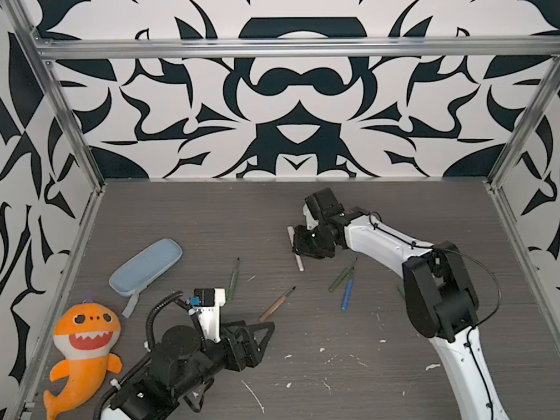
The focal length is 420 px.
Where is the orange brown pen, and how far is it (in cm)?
(281, 300), 98.1 cm
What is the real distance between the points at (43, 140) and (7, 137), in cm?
14.6
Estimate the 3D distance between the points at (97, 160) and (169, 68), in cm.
39.3
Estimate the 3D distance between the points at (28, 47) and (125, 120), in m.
0.264
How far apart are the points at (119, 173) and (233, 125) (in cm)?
40.1
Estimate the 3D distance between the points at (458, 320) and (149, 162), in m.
0.956
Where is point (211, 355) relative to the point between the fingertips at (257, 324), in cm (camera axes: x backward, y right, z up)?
10.2, -7.0, -2.6
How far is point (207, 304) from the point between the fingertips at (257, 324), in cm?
13.0
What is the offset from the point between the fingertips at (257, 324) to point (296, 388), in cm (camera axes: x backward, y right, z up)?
-7.0, 7.6, -14.6
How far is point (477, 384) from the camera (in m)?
0.646
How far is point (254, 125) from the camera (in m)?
1.152
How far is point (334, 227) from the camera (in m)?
0.829
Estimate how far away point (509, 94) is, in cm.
107.7
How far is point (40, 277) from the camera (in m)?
0.978
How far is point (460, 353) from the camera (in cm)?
64.1
